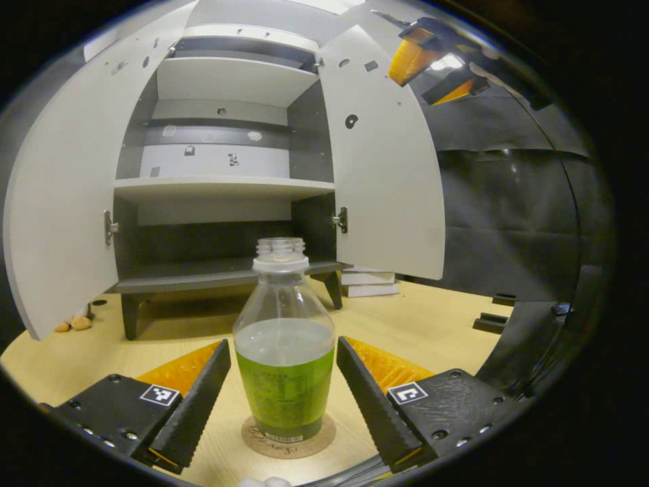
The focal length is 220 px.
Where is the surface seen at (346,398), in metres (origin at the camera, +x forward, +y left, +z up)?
(0.220, -0.042, -0.232)

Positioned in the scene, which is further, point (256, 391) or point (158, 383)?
point (256, 391)

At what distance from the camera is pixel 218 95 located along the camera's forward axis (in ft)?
1.630

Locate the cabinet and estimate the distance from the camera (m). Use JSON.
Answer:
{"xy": [224, 182], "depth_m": 0.330}

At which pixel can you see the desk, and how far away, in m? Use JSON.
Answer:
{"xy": [429, 325], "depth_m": 0.408}

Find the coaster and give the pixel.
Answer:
(289,449)

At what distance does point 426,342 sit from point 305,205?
48.7 cm

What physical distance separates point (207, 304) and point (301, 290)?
1.641 feet

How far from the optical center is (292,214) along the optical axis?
0.668 metres

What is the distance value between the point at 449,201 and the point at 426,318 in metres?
0.708

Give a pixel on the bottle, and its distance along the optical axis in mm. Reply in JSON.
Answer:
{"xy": [282, 352], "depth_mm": 104}

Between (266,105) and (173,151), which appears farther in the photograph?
(266,105)

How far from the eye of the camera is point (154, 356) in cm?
23.7

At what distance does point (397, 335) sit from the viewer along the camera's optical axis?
14.80 inches

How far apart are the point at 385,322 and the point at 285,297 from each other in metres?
0.388

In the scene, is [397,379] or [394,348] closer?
[397,379]

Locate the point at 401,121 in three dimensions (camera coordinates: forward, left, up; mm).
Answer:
(305, -145, 237)

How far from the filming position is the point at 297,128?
621mm

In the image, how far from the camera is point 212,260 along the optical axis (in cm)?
50.2

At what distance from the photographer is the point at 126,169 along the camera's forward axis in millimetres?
295

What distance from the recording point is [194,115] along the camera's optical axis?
485 millimetres
